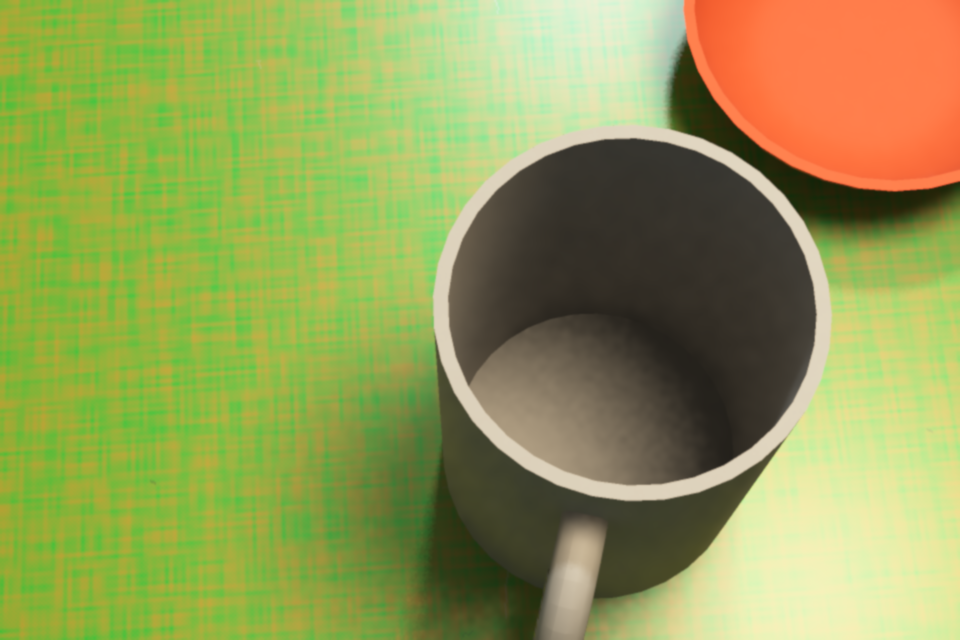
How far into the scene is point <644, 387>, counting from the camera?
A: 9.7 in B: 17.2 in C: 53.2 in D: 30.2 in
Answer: B
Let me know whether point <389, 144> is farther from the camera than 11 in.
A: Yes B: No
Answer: A
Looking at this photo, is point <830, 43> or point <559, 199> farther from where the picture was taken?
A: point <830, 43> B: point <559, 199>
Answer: A
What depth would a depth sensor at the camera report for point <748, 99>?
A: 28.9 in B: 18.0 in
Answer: B
